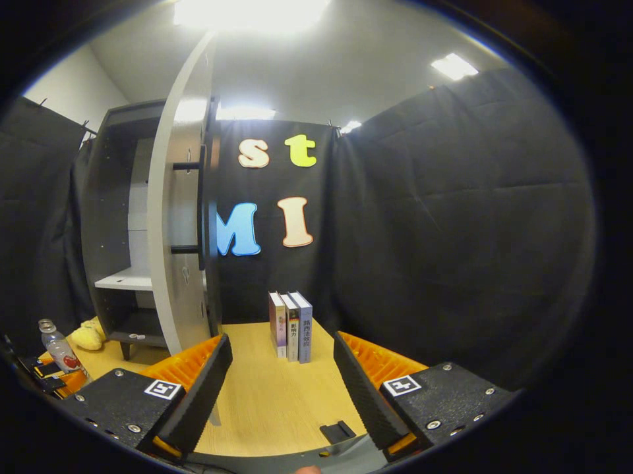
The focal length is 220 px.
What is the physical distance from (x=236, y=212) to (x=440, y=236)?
37.52 inches

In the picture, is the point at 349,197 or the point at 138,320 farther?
the point at 349,197

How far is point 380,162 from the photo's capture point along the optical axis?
0.93 meters

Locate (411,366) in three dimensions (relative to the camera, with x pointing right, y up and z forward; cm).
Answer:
(5.7, -7.8, 8.6)

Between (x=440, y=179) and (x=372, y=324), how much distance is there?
0.75 m

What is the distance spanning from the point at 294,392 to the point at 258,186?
1086mm

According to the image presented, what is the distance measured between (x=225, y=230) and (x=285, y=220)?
326 millimetres

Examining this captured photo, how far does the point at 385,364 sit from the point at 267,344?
77.4cm

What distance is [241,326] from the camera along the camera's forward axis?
0.86 m

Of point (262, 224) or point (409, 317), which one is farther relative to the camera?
point (262, 224)

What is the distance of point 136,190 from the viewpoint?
549mm

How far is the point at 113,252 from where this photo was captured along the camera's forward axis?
419 millimetres

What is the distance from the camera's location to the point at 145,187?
567 mm

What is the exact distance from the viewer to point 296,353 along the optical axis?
62.7cm

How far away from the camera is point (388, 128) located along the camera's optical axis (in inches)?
34.32

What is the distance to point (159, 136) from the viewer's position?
0.421 feet

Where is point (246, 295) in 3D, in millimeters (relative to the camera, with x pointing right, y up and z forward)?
(-357, -351, 1013)

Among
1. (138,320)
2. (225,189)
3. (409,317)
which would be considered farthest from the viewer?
(225,189)

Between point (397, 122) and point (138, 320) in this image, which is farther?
point (397, 122)

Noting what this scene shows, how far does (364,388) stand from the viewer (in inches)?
2.94

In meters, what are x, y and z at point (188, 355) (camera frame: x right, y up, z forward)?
(-0.074, -0.083, 0.091)

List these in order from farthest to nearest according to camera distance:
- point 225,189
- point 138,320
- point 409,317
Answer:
point 225,189 → point 409,317 → point 138,320

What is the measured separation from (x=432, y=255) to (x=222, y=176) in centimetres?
109.2
